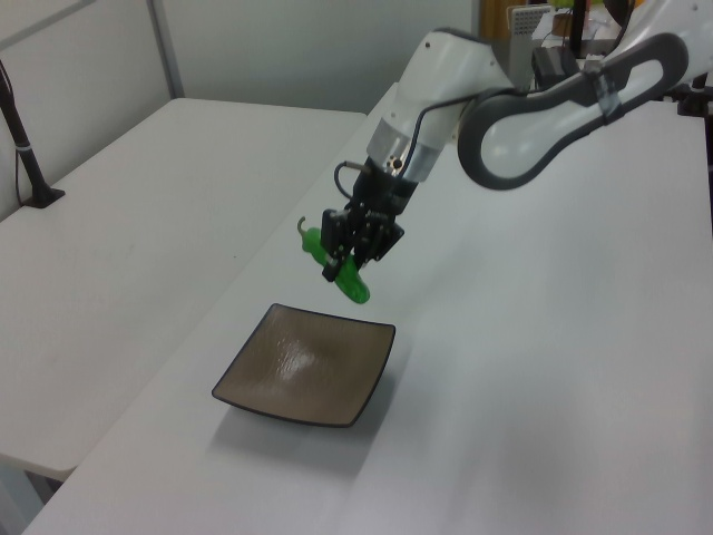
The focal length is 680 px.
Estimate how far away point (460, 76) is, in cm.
78.9
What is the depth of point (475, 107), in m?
0.777
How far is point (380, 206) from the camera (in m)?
0.865
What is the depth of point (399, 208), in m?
0.878
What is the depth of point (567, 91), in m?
0.724
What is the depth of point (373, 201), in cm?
86.3
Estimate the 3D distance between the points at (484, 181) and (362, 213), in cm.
18.2
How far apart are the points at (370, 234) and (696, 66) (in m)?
0.432
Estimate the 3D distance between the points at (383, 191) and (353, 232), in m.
0.075
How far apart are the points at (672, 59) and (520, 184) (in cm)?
20.1
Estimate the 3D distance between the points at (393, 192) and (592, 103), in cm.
25.7
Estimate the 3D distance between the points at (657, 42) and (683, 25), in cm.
4.3
